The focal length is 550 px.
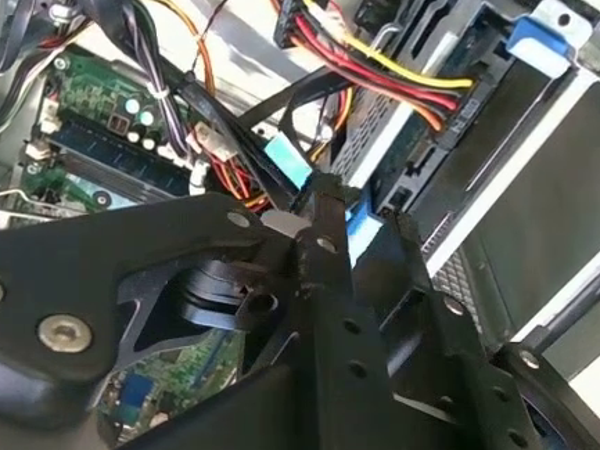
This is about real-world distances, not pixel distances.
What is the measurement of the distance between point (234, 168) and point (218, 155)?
0.041 ft

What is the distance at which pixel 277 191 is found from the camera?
0.857 ft

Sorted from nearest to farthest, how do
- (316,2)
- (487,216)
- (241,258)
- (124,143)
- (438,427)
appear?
1. (438,427)
2. (241,258)
3. (316,2)
4. (487,216)
5. (124,143)

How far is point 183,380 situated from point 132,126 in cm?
21.2

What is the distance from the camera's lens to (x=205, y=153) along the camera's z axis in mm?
271

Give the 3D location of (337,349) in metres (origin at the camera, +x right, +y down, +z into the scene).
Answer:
(0.006, 0.019, 0.082)

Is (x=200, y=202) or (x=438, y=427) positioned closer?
(x=438, y=427)

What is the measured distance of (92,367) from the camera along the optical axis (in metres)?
0.066

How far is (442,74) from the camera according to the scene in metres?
0.180

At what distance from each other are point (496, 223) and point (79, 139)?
23.2cm

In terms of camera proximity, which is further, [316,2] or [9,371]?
[316,2]

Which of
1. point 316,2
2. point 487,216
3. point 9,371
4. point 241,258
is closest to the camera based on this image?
point 9,371

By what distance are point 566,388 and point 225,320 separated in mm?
70

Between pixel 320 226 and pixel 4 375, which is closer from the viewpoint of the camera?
pixel 4 375

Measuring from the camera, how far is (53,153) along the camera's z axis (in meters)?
0.321

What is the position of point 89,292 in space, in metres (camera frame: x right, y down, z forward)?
(-0.029, 0.009, 0.077)

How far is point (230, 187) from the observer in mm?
288

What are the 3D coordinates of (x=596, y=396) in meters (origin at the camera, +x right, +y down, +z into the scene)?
(0.245, 0.142, 0.435)

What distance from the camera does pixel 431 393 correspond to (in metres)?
0.097

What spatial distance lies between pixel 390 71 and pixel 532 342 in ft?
0.352

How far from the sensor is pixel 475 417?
3.21 inches

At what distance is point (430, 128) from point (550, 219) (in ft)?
0.354

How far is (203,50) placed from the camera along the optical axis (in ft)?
0.954
